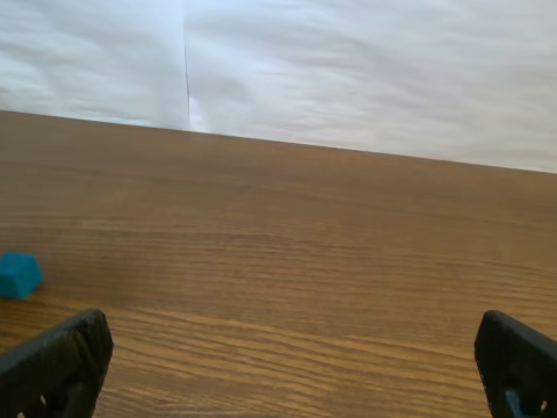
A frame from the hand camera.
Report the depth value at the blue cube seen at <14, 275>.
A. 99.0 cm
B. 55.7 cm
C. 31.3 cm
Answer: C
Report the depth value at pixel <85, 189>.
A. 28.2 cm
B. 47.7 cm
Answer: B
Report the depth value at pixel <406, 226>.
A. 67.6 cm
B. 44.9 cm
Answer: B
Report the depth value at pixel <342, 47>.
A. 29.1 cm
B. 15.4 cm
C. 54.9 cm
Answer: C
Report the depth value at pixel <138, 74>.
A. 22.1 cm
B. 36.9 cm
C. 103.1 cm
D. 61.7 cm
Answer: D
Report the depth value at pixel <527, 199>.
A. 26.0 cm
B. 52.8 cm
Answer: B
